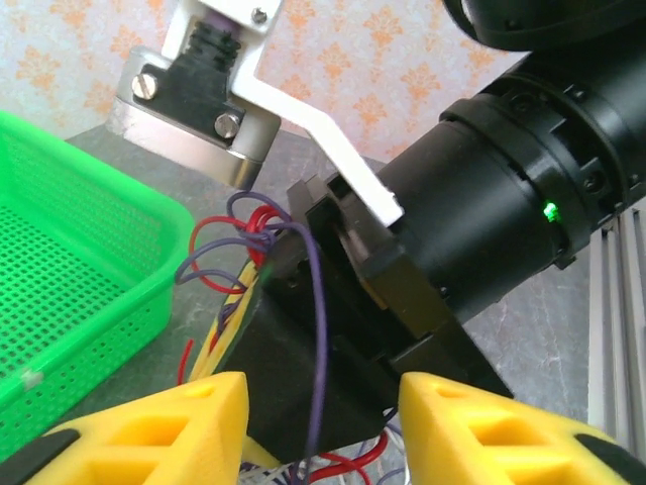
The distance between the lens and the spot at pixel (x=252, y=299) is 11.3 cm.
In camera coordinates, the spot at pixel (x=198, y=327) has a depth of 35.0 cm.
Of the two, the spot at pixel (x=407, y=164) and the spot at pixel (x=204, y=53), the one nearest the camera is the spot at pixel (x=204, y=53).
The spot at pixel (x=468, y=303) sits 11.2 cm from the camera.
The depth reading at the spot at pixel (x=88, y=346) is 23.1 cm.
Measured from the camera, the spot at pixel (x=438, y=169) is 11.0 cm away.
